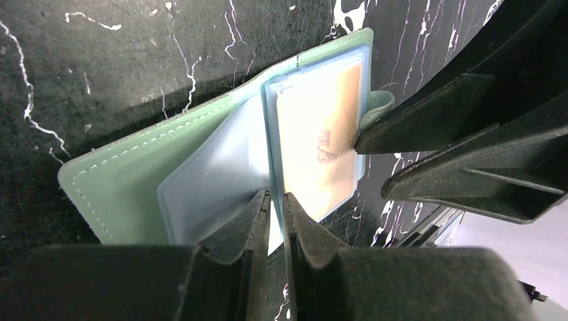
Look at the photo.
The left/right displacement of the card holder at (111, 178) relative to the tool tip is fifty-two millimetres to the left.
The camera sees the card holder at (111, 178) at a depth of ninety-three millimetres.
